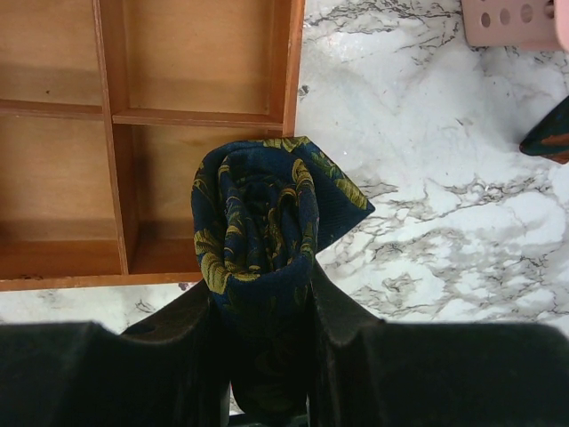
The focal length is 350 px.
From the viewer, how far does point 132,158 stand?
0.665ft

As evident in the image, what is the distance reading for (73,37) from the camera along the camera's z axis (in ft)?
0.591

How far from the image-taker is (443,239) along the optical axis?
28.6cm

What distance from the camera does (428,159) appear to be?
25.6 centimetres

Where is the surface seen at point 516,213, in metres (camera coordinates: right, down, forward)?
(0.194, -0.003, 0.293)

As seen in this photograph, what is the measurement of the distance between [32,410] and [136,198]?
20.2 centimetres

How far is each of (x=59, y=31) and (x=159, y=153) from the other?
0.078 m

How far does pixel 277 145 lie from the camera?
15.6 centimetres

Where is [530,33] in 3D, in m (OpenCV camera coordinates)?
(0.125, -0.094, 0.177)

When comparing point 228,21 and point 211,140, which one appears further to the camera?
point 211,140

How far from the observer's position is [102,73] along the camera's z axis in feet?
0.492

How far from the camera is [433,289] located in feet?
1.000

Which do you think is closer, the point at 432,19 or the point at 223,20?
the point at 223,20

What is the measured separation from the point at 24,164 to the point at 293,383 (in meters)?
0.196

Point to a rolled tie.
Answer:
[258,213]

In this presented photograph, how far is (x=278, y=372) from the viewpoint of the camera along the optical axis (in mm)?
102

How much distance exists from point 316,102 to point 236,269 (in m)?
0.155

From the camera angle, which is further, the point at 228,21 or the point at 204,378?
the point at 228,21
